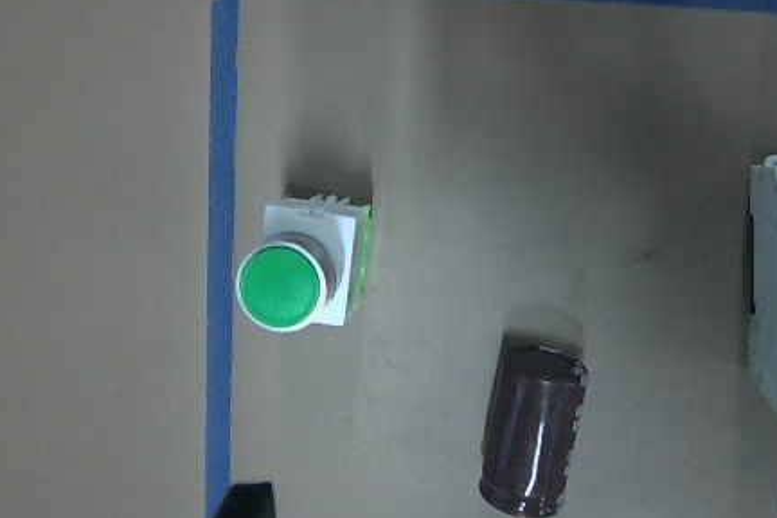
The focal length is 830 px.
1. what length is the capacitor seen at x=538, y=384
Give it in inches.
I'd say 2.2 inches.
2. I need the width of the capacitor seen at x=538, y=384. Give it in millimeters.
Looks like 31 millimeters.
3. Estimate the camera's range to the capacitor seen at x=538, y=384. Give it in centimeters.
Close to 27.4 centimeters.
